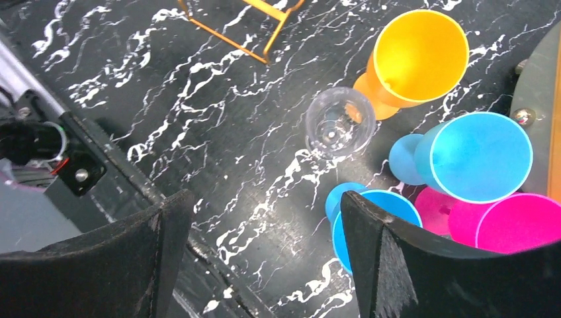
Estimate how far from the lens the yellow goblet at column 420, row 55 is. Reply in plain English.
The yellow goblet at column 420, row 55 appears at a camera distance of 31.4 cm.
Tell me how far into the scene the point at column 291, row 200 sits, measured from the camera. Reply in plain English.
Looking through the camera, the point at column 291, row 200 is about 43.7 cm away.
Taking depth into account, what's the distance between the point at column 47, row 192 and the yellow goblet at column 420, row 55? Reply in plain English.
The estimated distance from the yellow goblet at column 420, row 55 to the point at column 47, row 192 is 60.2 cm.
distance camera the point at column 245, row 181
Reply in plain English.
The point at column 245, row 181 sits 44.5 cm from the camera.
